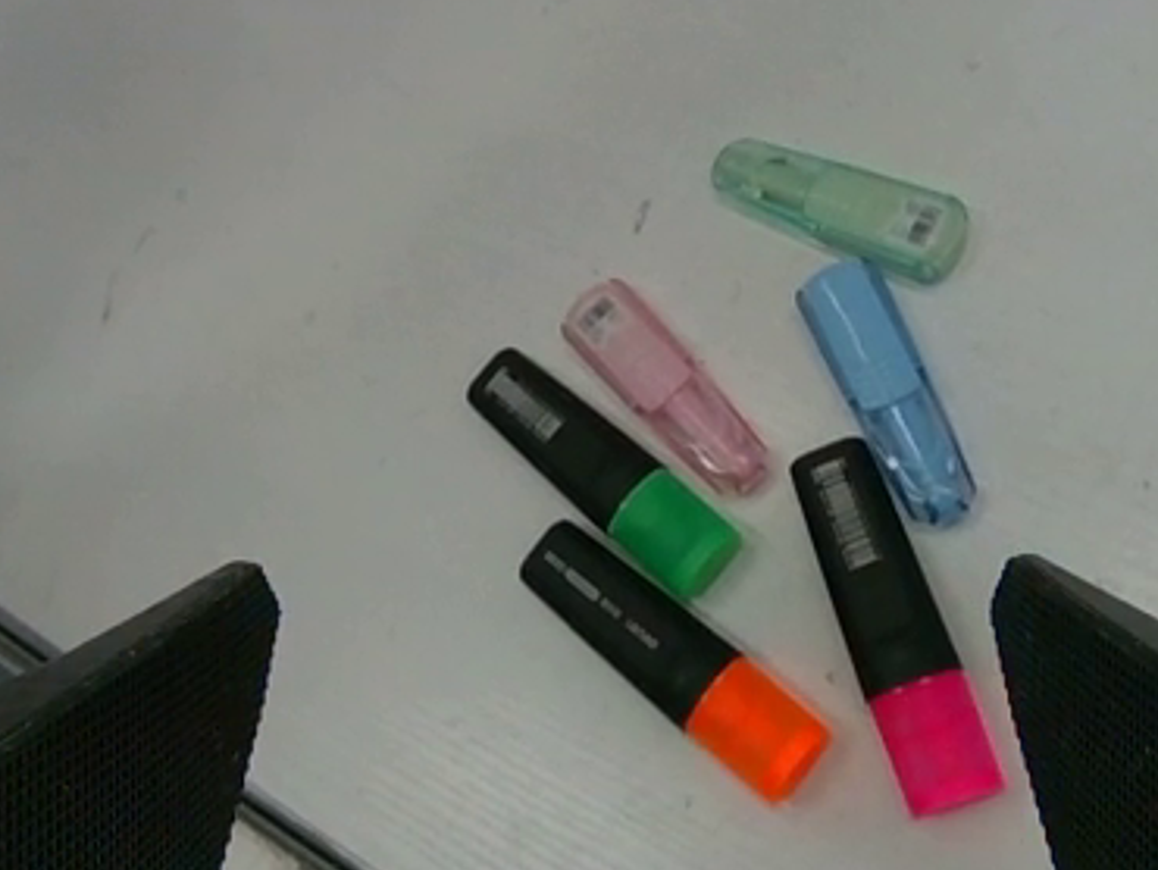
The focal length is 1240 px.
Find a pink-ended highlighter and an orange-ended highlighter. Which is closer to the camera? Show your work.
Pink-ended highlighter: pixel (614, 330), depth ≈ 38.8 cm
Orange-ended highlighter: pixel (686, 668), depth ≈ 34.3 cm
Compare the depths: 34.3 < 38.8
Closer to the camera: orange-ended highlighter
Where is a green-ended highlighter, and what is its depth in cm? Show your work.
Pixel: (865, 214)
Endpoints: (826, 245), (851, 168)
Span in the image = √((851 − 826)² + (245 − 168)²) = 81 px
Real span ≈ 2.5 cm
Depth = focal length × real span / span in the image = 1240 × 2.5 / 81 = 38.3 cm
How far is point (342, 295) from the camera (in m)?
0.445
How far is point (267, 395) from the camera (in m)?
0.442
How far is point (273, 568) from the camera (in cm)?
41.8
